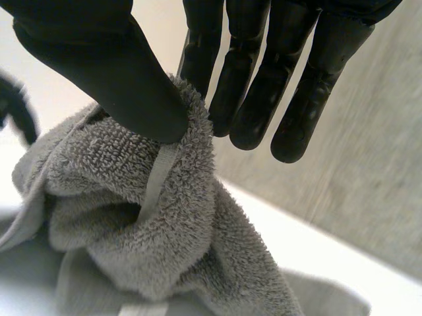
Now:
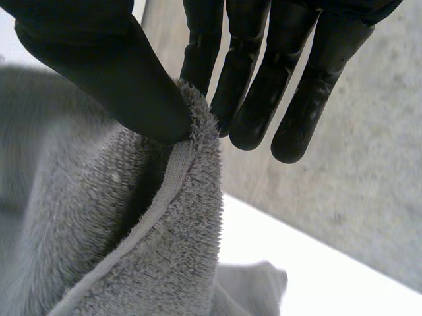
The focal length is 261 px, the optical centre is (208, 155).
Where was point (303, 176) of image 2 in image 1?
[376, 193]
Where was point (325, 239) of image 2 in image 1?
[406, 270]
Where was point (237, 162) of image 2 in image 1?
[292, 174]
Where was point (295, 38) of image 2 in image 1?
on the gripper
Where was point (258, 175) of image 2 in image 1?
[319, 190]
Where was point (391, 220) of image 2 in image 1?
out of view
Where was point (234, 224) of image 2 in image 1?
[296, 246]
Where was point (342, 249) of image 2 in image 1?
out of view
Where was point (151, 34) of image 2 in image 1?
hidden
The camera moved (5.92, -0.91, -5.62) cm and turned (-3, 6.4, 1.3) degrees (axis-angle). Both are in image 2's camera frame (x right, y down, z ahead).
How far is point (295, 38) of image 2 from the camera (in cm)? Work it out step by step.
Same point in image 1: it moves with the camera, so can't triangulate
Depth ≈ 11.2 cm
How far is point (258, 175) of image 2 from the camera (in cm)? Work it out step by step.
Same point in image 1: (319, 190)
Lens distortion: small
With the camera's turn undone = (319, 190) rotated by (3, -6.4, -1.3) degrees = (286, 173)
Disparity in x = 286 - 258 = 28 px
Pixels from centre = 286 - 208 = 78 px
Depth = (focal length × move right - pixels from centre × move ahead) / disparity = (261 × 5.92 - 78 × (-5.62)) / 28 = (1545.12 - (-438.36)) / 28 = 1983.48 / 28 = 70.8 cm
